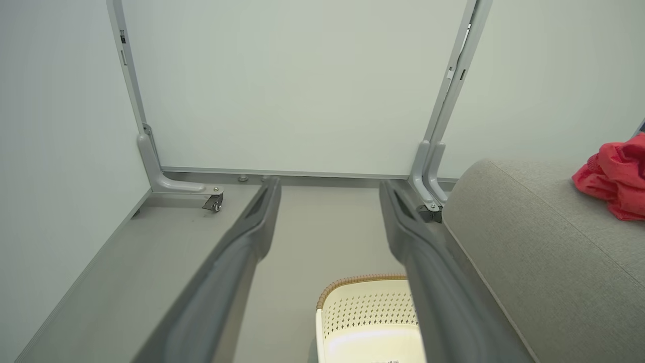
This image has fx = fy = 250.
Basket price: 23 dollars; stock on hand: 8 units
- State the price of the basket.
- The basket's price is 23 dollars.
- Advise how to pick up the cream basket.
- Grip it by its rim
- the depth at the basket at column 368, row 315? No need to be exact.
- It's roughly 52 cm from the lens.
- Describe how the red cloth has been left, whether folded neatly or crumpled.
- Crumpled in a heap
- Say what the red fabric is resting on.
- The red fabric is on the beige upholstered piece of furniture.
- Tell me whether the point at column 72, row 65 is closer to the camera than the point at column 121, row 139. Reply YES or NO.
- YES
